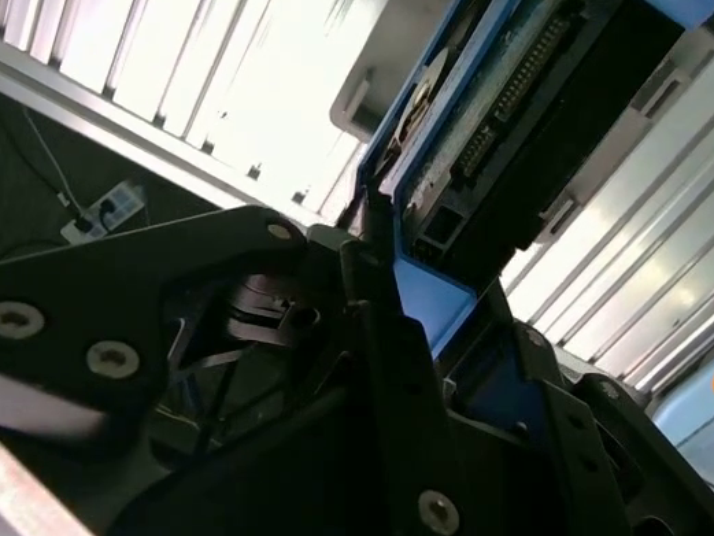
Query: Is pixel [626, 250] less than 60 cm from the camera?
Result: Yes
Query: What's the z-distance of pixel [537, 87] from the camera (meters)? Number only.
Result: 0.112
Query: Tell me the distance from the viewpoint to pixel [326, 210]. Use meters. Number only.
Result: 0.454
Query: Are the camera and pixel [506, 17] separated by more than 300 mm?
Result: No
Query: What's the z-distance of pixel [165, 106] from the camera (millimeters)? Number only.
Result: 422
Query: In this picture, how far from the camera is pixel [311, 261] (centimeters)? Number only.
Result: 11.2
